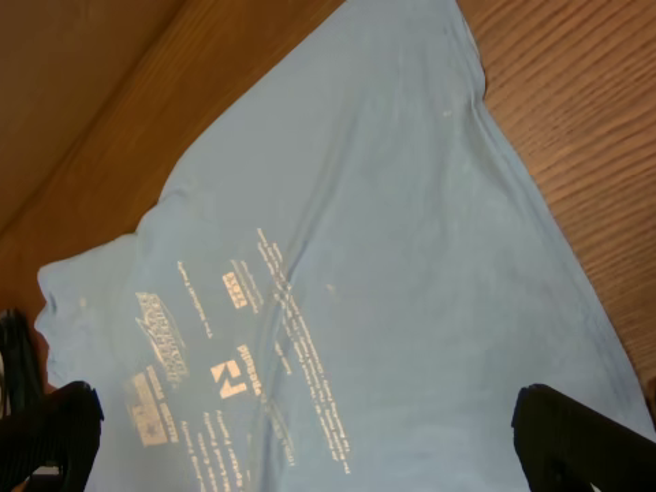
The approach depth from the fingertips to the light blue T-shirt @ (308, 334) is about 300 mm.
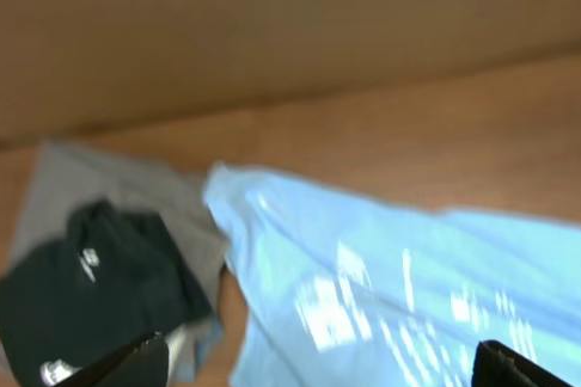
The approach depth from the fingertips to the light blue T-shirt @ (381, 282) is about 339 mm.
